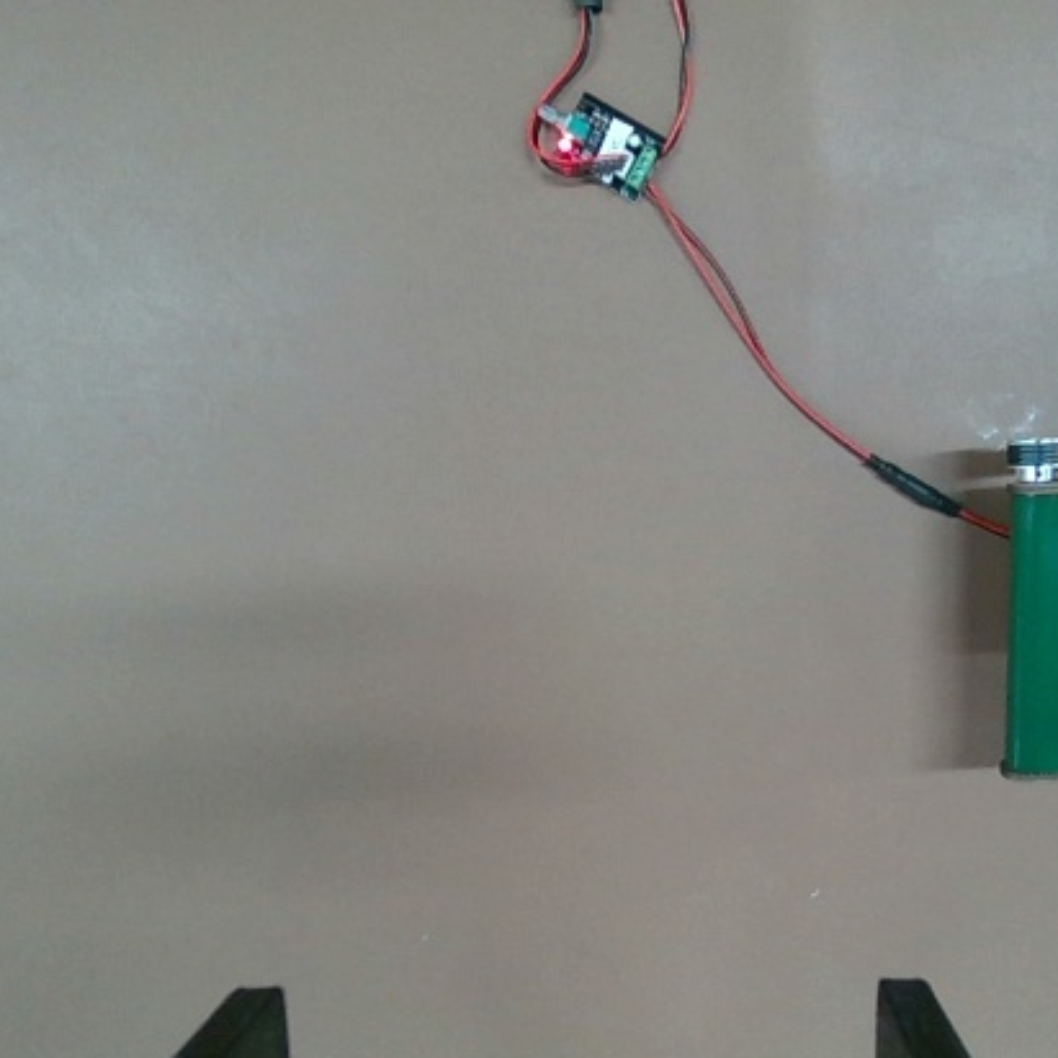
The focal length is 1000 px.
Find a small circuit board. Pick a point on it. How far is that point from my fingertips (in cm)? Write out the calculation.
Where the fingertips would meet: pixel (589, 1006), depth: about 16.4 cm
Small circuit board: pixel (624, 153), depth: about 51.6 cm
Ahead = object depth - fingertip depth = 51.6 - 16.4 = 35.2 cm
Right of the fingertips: about -0.4 cm
Down from the fingertips: about -30.9 cm
Straight-line distance = sqrt(ahead^2 + right^2 + down^2) = sqrt(35.2^2 + (-0.4)^2 + (-30.9)^2) = 46.8 cm
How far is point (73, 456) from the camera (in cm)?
56.7
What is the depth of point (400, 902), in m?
0.631
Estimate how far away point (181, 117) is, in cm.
52.4
